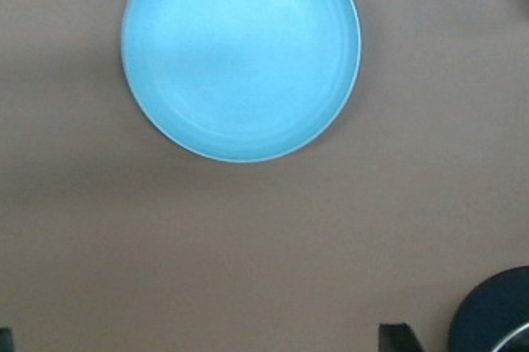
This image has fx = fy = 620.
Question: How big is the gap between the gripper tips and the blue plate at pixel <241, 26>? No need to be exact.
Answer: 40 cm away.

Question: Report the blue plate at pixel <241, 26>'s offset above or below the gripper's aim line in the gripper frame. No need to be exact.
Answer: It's 9 cm up.

